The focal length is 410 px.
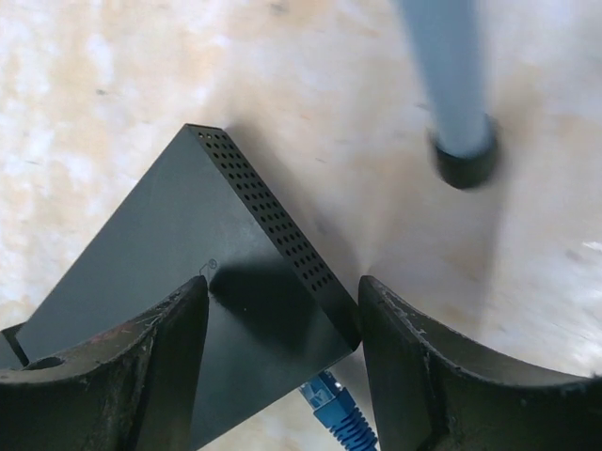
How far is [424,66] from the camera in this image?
0.076 meters

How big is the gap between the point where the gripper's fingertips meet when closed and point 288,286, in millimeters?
11

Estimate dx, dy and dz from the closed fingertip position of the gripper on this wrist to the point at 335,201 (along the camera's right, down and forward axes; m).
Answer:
(0.019, -0.031, 0.005)

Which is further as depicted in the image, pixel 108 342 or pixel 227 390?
pixel 227 390

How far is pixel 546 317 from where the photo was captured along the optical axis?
0.425 ft

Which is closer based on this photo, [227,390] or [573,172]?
[573,172]

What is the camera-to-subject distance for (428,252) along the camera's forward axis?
0.142m

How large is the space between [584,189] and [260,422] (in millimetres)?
156

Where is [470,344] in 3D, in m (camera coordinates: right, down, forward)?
(0.036, 0.025, 0.086)

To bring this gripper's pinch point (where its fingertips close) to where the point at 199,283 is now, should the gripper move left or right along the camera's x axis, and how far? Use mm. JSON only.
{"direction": "left", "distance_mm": 27}

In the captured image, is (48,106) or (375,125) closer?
(375,125)

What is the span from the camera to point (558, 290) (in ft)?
0.418

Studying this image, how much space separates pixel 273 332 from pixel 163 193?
67 mm

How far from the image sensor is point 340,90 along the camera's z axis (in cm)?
14.7

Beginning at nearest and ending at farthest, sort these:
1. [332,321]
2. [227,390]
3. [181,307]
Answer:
[181,307], [332,321], [227,390]

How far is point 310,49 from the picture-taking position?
0.150m

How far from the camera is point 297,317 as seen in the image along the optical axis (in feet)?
0.455

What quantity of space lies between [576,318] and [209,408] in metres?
0.136

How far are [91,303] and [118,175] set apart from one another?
0.206ft

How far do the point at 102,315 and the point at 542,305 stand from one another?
0.175m

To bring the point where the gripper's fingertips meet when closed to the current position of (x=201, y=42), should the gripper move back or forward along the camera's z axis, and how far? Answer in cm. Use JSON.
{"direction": "forward", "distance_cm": 2.0}

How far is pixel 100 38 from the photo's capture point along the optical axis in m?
0.192

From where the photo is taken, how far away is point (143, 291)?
16.8 cm

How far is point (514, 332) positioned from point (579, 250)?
33 mm

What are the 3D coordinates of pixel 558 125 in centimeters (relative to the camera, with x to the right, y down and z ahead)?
(7.7, -3.0, 12.2)

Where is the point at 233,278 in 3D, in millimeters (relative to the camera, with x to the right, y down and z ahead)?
(-24, 19, 147)

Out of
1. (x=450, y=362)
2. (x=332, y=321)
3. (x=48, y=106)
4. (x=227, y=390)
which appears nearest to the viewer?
(x=450, y=362)
